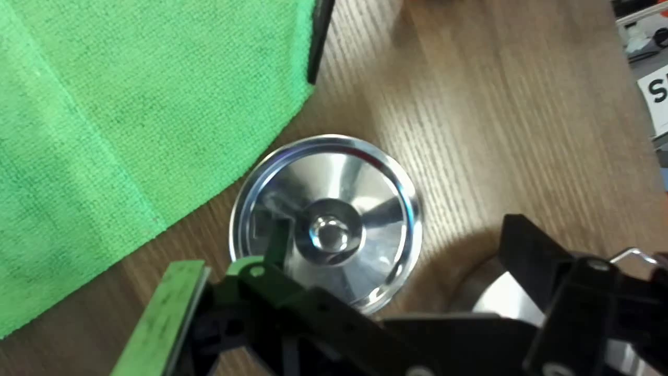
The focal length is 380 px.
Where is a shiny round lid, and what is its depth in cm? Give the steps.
Location: (327, 183)
Edge pixels: (246, 180), (419, 249)
Size in the image = √((419 - 246)² + (249 - 180)²) = 186 px
Actual size ≈ 9.7 cm
Distance from the camera = focal length · actual size / size in the image = 380 · 9.7 / 186 = 19.8 cm
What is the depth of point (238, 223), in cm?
19.2
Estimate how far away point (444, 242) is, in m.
0.209
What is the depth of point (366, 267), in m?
0.202
